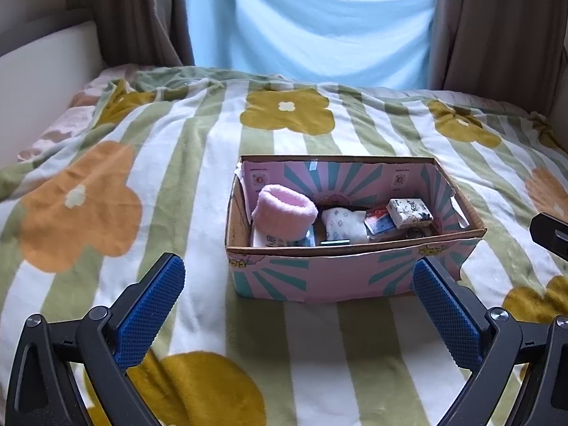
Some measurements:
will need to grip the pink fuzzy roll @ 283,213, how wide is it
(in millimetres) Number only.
73
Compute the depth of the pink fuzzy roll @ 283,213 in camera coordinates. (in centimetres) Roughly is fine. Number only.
33
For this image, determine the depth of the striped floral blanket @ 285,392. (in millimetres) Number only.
233
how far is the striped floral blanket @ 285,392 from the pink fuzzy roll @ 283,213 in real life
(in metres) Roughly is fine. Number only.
0.22
